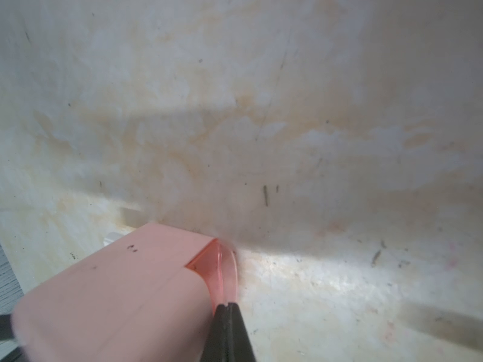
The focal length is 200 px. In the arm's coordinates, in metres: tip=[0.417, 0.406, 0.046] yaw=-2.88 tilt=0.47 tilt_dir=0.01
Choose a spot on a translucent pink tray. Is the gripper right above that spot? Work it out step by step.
Translucent pink tray: at (218, 273)
Spot straight below the gripper: (248, 270)
Error right in the picture ≈ -0.017 m
Error up in the picture ≈ -0.004 m
Picture right, in the arm's axes = (cos(yaw), sin(yaw)) = (cos(-2.88), sin(-2.88)) = (-0.966, -0.259)
Picture up, in the arm's axes = (-sin(yaw), cos(yaw)) = (0.259, -0.966)
Move = error right * picture right + error up * picture up = -0.017 * (-0.966, -0.259) + (-0.004) * (0.259, -0.966) = (0.015, 0.008) m
Target = tip + move = (0.417, 0.406) + (0.015, 0.008) = (0.432, 0.414) m
Distance to move = sqrt(0.015^2 + 0.008^2) = 0.017 m
Lined up (within 0.02 m)? 0.017 < 0.02, so yes
